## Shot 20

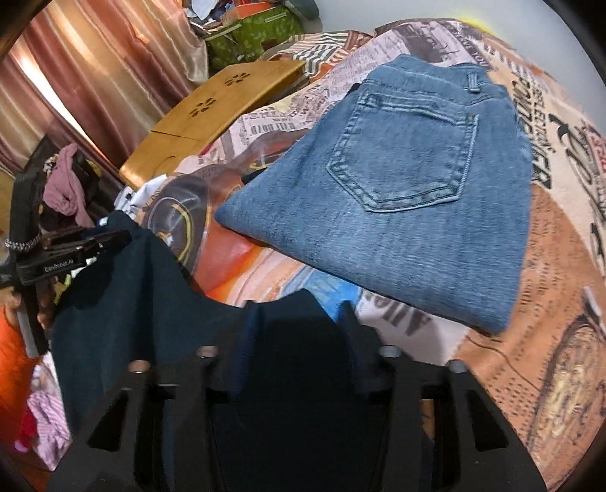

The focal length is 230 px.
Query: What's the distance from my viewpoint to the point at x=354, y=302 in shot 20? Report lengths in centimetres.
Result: 12.6cm
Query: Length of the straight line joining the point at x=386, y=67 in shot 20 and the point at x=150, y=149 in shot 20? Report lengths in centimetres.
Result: 56.4cm
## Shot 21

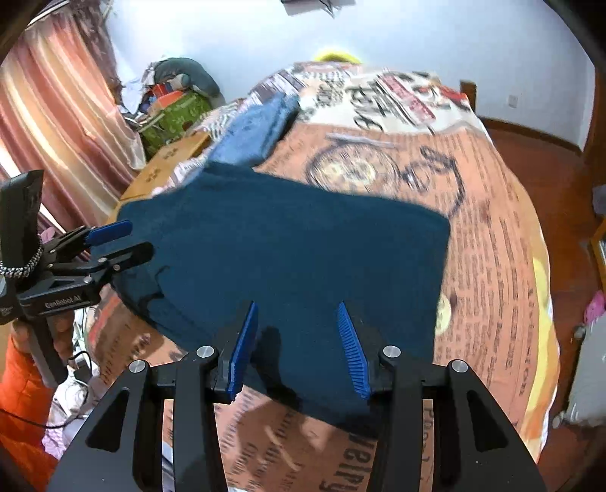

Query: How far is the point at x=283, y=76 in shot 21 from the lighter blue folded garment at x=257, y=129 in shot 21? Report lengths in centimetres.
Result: 41.9cm
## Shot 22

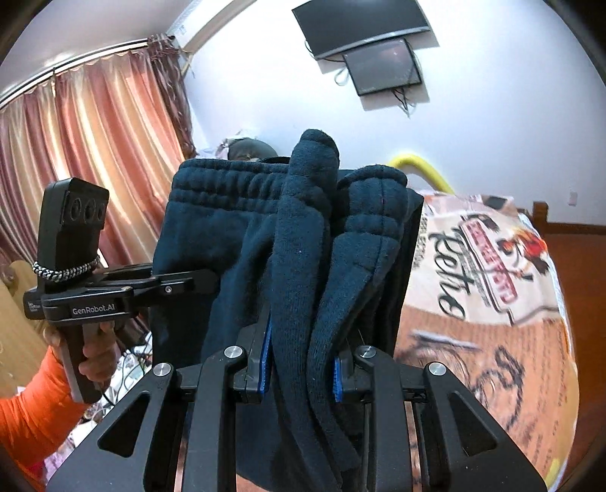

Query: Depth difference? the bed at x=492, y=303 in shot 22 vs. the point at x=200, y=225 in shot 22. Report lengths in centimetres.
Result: 14.4cm
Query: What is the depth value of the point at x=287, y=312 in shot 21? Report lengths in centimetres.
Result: 16.6cm
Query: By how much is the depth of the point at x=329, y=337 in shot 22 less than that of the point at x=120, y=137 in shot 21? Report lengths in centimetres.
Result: 115.7cm
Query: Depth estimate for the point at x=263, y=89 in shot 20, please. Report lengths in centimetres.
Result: 42.8cm
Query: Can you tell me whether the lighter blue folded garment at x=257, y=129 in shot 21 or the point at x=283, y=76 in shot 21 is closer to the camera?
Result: the lighter blue folded garment at x=257, y=129 in shot 21
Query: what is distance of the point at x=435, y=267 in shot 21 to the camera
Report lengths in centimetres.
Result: 16.0cm
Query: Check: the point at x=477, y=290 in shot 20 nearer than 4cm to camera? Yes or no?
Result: no
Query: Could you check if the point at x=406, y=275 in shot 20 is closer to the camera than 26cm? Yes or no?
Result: yes
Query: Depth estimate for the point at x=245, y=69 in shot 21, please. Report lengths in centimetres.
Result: 124.9cm
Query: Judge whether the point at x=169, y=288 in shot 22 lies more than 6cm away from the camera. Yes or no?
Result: yes
